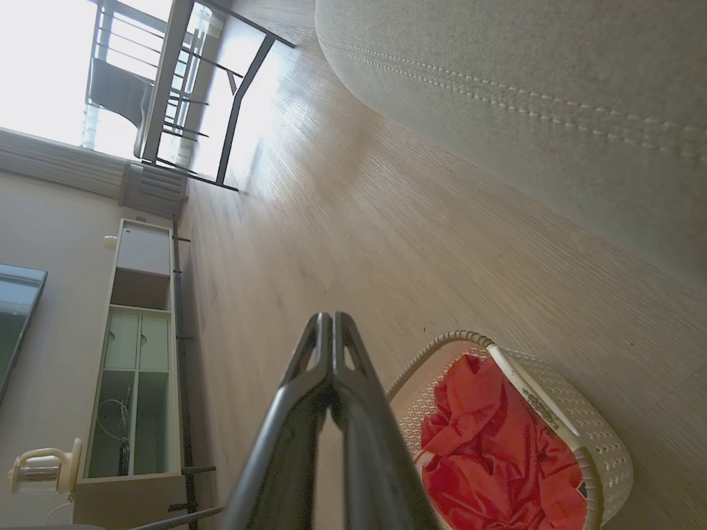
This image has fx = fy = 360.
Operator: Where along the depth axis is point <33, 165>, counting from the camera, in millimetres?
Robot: 2954 millimetres
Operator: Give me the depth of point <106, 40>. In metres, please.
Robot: 2.903 metres
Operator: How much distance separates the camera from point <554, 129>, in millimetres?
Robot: 182 millimetres
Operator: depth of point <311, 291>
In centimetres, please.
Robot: 101.3 centimetres
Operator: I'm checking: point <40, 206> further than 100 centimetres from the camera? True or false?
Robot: true
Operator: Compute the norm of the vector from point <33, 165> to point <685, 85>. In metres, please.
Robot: 4.161 metres
